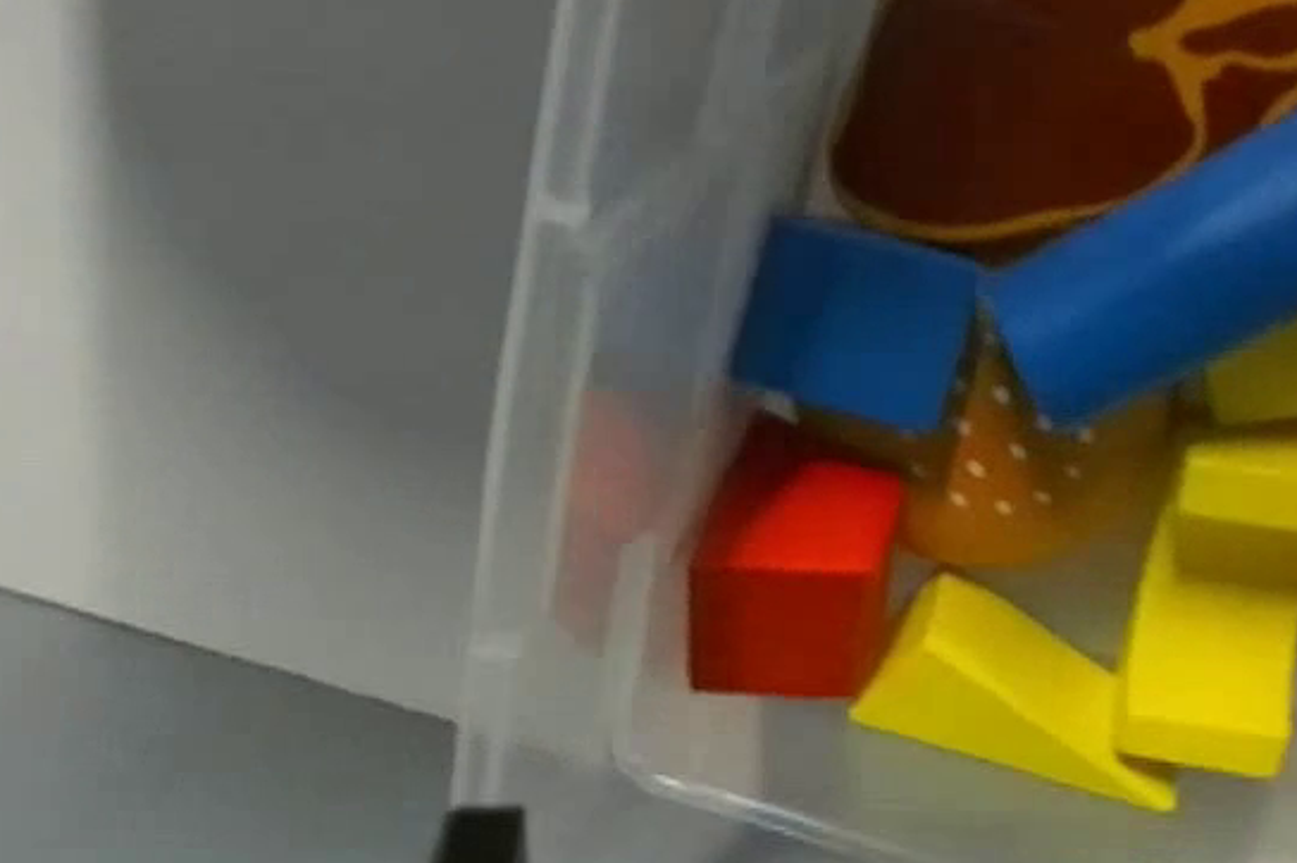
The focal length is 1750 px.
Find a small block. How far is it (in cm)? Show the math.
Location: (983, 690)
Opposite edges: (1010, 766), (1049, 634)
Apparent span = √((1049 - 1010)² + (766 - 634)²) = 138 px
True span ≈ 2.7 cm
Depth = focal length · true span / apparent span = 1750 · 2.7 / 138 = 34.2 cm
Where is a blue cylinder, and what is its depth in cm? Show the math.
Location: (1257, 237)
Opposite edges: (1156, 186), (1236, 343)
Apparent span = √((1236 - 1156)² + (343 - 186)²) = 176 px
True span ≈ 2.7 cm
Depth = focal length · true span / apparent span = 1750 · 2.7 / 176 = 26.8 cm
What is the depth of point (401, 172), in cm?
34.3
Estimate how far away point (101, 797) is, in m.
0.380
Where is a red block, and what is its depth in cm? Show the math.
Location: (792, 559)
Opposite edges: (777, 694), (807, 438)
Apparent span = √((807 - 777)² + (694 - 438)²) = 258 px
True span ≈ 4.7 cm
Depth = focal length · true span / apparent span = 1750 · 4.7 / 258 = 31.9 cm
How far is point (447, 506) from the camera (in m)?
0.385
